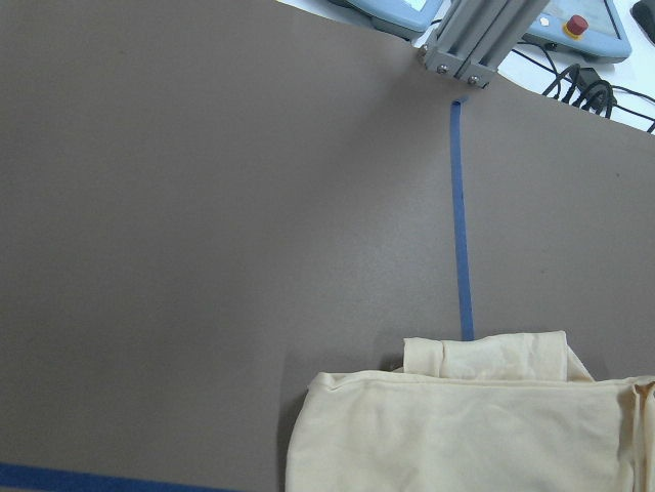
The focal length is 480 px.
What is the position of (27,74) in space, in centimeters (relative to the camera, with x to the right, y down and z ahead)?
(-20.0, -11.6, 31.4)

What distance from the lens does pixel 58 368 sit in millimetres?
244

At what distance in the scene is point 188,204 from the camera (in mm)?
308

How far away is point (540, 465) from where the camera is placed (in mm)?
292

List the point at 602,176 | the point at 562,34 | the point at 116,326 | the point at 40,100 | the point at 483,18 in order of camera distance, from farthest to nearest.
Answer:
the point at 562,34 > the point at 602,176 > the point at 483,18 > the point at 40,100 > the point at 116,326

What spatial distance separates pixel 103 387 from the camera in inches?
9.69

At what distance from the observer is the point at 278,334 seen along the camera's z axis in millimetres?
288

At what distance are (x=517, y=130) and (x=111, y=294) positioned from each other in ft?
1.229

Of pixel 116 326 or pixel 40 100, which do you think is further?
pixel 40 100

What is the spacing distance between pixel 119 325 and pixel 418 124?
0.283m

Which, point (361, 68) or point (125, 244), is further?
point (361, 68)

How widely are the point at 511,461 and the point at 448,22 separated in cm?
35.6

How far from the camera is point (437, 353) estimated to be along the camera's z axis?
1.011ft

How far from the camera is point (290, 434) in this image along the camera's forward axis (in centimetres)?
26.6

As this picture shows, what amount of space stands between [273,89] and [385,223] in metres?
0.139

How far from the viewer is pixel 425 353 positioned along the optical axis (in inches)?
12.05

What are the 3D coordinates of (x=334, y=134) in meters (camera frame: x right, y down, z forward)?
(0.005, -0.089, 0.373)

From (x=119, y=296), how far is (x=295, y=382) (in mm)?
112

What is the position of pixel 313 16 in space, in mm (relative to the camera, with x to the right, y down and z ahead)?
(-13, -209, 429)

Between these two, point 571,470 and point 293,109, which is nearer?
point 571,470

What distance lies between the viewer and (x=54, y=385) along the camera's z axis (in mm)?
240

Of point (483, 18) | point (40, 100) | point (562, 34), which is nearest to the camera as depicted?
point (40, 100)

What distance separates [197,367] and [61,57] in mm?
236
